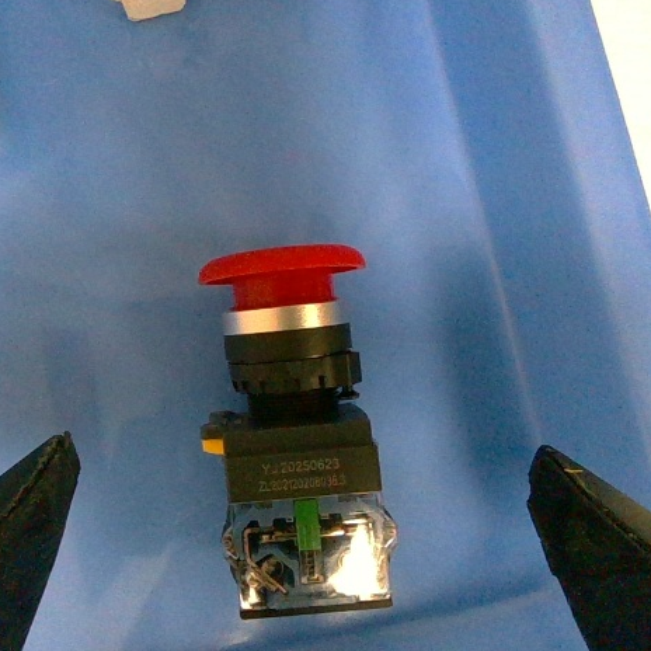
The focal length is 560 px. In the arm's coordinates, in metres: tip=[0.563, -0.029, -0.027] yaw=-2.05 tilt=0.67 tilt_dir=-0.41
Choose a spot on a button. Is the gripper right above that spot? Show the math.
Button: at (293, 442)
Spot straight below the gripper: (289, 436)
Error right in the picture ≈ 0.001 m
Error up in the picture ≈ -0.002 m
Picture right, in the arm's axes = (cos(yaw), sin(yaw)) = (cos(-2.05), sin(-2.05)) = (-0.461, -0.887)
Picture up, in the arm's axes = (-sin(yaw), cos(yaw)) = (0.887, -0.461)
Move = error right × picture right + error up × picture up = 0.001 × (-0.461, -0.887) + (-0.002) × (0.887, -0.461) = (-0.002, 0.000) m
Target = tip + move = (0.563, -0.029) + (-0.002, 0.000) = (0.561, -0.029) m
Distance to move = √((-0.002)² + 0.000²) = 0.002 m
Lined up (within 0.02 m)? 0.002 < 0.02, so yes
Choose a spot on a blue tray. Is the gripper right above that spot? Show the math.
Blue tray: at (497, 188)
Spot straight below the gripper: (289, 436)
Error right in the picture ≈ 0.051 m
Error up in the picture ≈ 0.059 m
Picture right, in the arm's axes = (cos(yaw), sin(yaw)) = (cos(-2.05), sin(-2.05)) = (-0.461, -0.887)
Picture up, in the arm's axes = (-sin(yaw), cos(yaw)) = (0.887, -0.461)
Move = error right × picture right + error up × picture up = 0.051 × (-0.461, -0.887) + 0.059 × (0.887, -0.461) = (0.029, -0.072) m
Target = tip + move = (0.563, -0.029) + (0.029, -0.072) = (0.592, -0.101) m
Distance to move = √(0.029² + (-0.072)²) = 0.078 m
Lined up (within 0.02 m)? 0.078 ≥ 0.02, so no
